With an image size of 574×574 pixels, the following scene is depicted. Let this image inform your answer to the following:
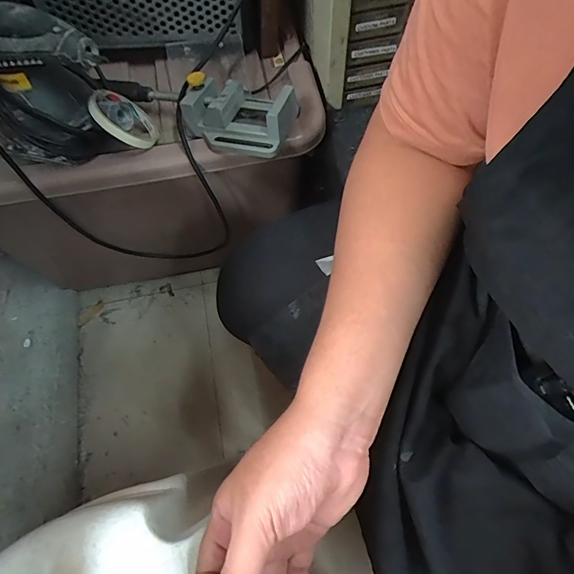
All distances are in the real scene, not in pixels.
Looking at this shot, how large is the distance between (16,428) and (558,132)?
0.904m

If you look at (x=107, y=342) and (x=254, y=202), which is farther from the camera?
(x=107, y=342)

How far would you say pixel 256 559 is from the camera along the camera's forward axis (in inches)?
9.32

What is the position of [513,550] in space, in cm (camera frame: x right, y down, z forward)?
(19.0, 22.1, 34.2)

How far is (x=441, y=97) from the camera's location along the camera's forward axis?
0.937ft

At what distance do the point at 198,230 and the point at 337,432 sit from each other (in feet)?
1.821

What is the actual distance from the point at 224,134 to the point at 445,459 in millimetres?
454

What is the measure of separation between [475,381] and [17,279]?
0.906 m

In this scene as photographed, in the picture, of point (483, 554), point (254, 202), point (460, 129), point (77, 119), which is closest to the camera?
point (460, 129)

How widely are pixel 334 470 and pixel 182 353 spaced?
0.621m

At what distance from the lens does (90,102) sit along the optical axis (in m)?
0.496

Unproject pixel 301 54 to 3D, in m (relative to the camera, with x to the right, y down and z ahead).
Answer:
(0.021, -0.343, 0.606)

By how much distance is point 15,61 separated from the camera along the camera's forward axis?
17.54 inches

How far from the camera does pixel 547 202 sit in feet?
0.726

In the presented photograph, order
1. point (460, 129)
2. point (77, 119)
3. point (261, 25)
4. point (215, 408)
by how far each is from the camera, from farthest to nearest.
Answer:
point (215, 408)
point (261, 25)
point (77, 119)
point (460, 129)

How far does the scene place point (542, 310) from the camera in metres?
0.252

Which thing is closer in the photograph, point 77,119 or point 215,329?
point 77,119

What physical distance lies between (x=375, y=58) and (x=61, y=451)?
82.7 centimetres

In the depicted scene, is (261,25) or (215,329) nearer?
(261,25)

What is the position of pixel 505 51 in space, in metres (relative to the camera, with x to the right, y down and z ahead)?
(0.112, -0.121, 0.211)

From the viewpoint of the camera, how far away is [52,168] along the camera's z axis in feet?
1.761

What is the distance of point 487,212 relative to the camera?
0.819 feet

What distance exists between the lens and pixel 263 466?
257 millimetres
